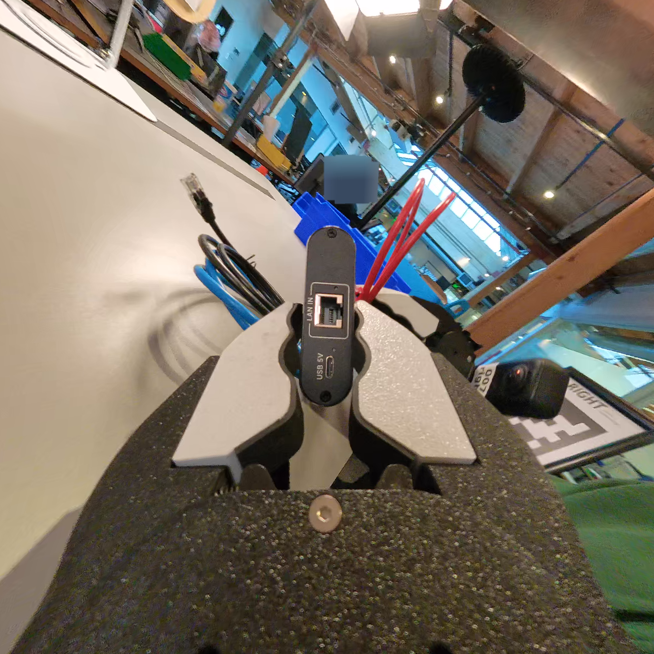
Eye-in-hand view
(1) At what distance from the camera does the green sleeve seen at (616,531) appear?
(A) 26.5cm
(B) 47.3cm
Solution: A
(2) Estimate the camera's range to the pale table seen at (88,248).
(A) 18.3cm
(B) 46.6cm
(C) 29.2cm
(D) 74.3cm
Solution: A
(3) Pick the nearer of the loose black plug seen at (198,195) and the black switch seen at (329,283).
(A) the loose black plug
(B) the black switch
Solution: B
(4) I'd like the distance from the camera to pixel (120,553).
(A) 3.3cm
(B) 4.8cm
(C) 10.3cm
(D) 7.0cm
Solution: B
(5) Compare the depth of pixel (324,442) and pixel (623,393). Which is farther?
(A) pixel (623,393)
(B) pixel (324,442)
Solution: A
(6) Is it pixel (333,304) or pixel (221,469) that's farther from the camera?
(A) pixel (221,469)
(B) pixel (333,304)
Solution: B
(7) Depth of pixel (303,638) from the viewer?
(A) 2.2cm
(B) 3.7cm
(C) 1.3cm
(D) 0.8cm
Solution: B
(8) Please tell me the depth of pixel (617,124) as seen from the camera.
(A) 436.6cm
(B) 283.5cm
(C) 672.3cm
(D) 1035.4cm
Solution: B
